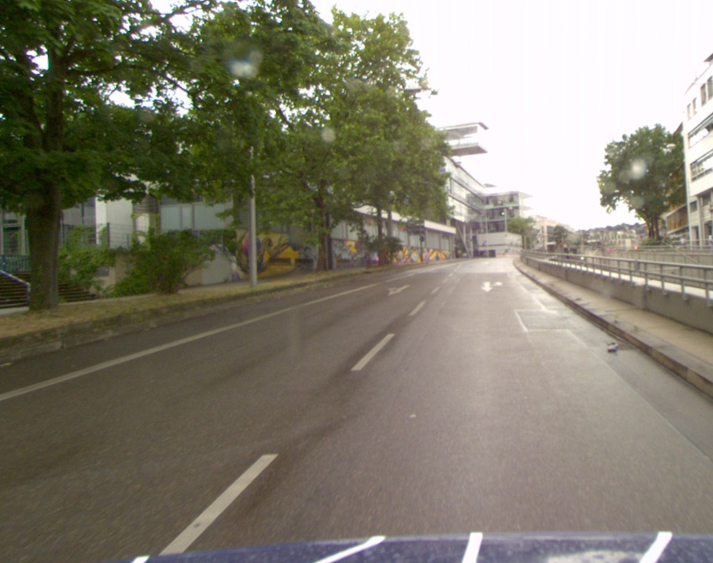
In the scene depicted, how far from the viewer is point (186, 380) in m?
8.52

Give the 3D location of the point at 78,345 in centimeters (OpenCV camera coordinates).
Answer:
(-492, 116, 1187)

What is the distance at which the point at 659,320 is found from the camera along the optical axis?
360 inches

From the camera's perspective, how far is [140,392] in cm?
803

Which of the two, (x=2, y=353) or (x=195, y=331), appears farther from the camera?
(x=195, y=331)

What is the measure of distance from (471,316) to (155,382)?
7.16 m

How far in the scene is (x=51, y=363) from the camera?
1074 cm

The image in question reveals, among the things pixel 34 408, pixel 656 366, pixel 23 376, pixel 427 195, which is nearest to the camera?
pixel 656 366

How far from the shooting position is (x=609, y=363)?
7.22 meters

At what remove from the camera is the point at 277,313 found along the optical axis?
16.6 metres

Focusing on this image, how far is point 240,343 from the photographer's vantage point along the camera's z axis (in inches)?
458

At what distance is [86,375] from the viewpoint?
9.49 metres

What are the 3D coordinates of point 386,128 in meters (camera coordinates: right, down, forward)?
(1.83, -7.84, 28.65)

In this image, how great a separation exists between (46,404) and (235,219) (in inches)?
1104

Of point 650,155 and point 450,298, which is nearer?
point 450,298

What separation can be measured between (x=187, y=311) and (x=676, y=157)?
7025 centimetres

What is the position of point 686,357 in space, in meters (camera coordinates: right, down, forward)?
(4.28, 1.00, 6.51)

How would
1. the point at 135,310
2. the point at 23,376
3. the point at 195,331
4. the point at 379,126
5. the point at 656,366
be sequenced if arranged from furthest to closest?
1. the point at 379,126
2. the point at 135,310
3. the point at 195,331
4. the point at 23,376
5. the point at 656,366

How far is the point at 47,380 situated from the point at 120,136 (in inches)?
434

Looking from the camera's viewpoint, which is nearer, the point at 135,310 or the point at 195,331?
the point at 195,331

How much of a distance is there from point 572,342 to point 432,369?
2.93 meters

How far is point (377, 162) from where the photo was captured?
2542 cm

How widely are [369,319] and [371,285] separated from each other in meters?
12.8
